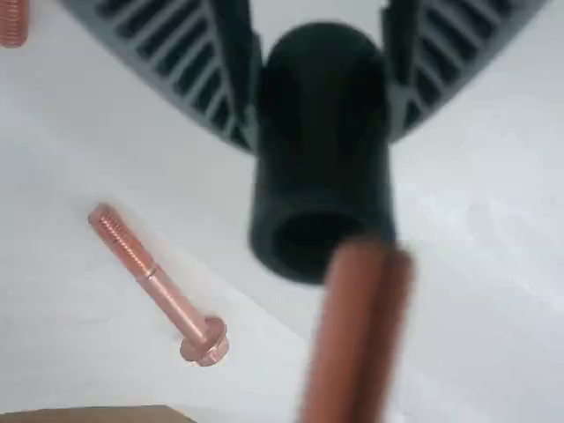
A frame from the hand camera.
> I want to know how far point [310, 291] is from the camera. [cm] Number only.
24.6
